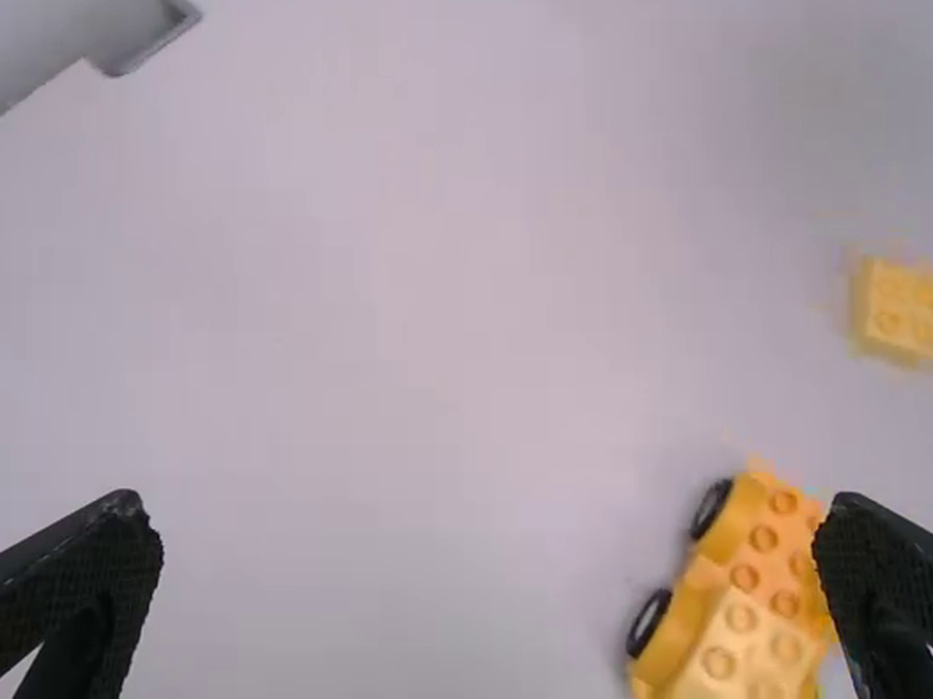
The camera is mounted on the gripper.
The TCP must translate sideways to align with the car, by 0.096 meters to the right.
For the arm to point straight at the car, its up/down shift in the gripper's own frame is 0.131 meters down.
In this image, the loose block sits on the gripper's right.
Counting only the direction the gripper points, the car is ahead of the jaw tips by 0.105 meters.
